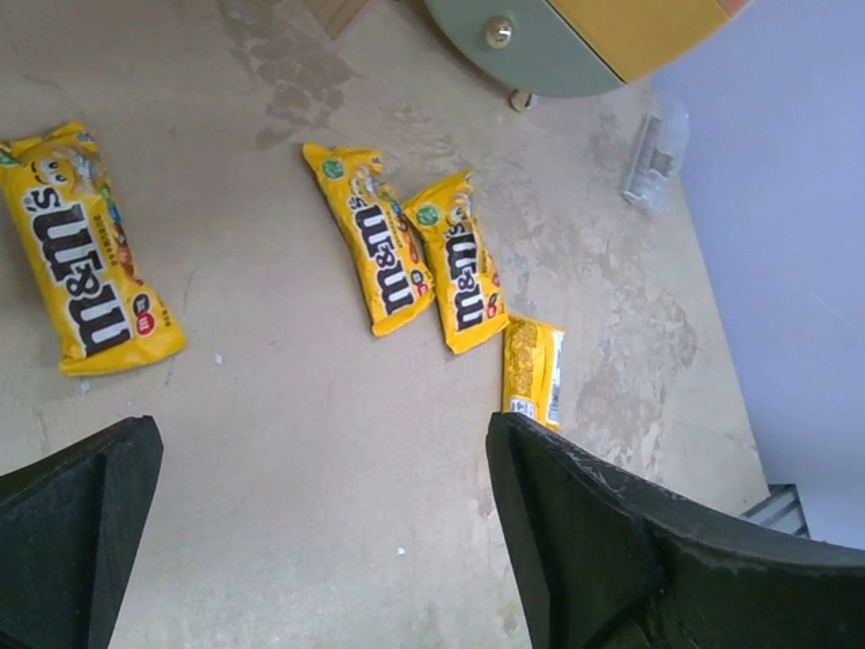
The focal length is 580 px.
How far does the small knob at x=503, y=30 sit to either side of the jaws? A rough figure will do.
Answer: right: 12 cm
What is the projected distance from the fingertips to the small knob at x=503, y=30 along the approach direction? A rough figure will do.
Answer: 38 cm
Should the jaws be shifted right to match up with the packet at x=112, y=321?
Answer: no
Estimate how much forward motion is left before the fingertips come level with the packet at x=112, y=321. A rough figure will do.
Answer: 11 cm
